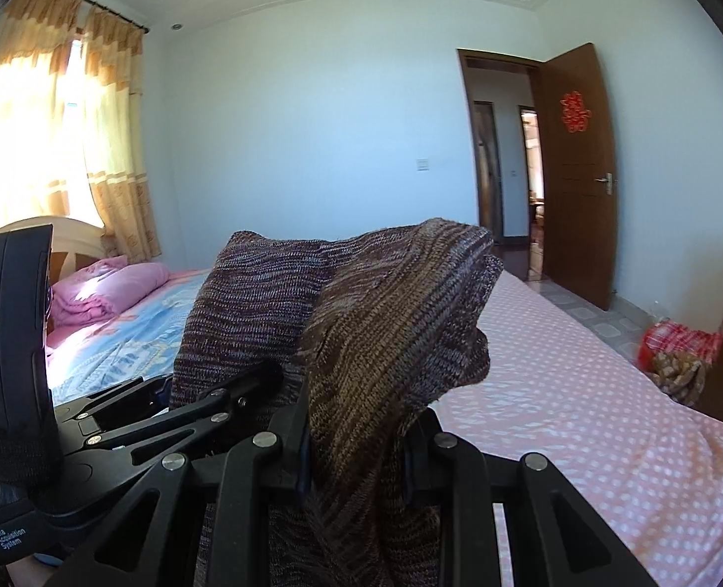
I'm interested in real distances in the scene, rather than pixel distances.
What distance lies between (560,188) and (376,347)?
283.6 centimetres

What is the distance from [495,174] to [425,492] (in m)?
4.29

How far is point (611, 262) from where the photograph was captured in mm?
1663

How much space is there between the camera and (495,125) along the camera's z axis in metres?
3.40

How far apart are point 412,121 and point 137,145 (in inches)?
79.87

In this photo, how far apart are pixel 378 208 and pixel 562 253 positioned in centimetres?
168.7

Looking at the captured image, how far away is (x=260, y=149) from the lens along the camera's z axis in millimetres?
2113

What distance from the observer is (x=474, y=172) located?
2.17 meters

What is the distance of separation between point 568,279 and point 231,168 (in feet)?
9.80

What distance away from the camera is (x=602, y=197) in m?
1.62

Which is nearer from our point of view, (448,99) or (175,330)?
(175,330)

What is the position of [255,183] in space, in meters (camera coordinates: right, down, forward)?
(-0.826, -0.877, 2.194)

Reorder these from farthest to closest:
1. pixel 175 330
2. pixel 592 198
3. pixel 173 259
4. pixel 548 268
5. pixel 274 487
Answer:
pixel 548 268 > pixel 173 259 > pixel 592 198 > pixel 175 330 > pixel 274 487

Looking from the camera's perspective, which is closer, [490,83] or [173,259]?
[173,259]

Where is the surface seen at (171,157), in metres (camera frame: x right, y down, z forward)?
(-1.632, -1.201, 2.075)

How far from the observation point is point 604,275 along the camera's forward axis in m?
1.76

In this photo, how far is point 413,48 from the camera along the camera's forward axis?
6.057ft

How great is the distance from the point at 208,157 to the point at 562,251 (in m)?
3.13

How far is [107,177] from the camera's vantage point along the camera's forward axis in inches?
47.49

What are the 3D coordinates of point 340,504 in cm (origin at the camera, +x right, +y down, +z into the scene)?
(-0.6, 6.1, 7.3)

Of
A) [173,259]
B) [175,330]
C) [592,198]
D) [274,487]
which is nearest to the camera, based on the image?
[274,487]

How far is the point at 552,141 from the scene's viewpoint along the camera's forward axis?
6.712ft

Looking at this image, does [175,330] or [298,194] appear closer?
[175,330]
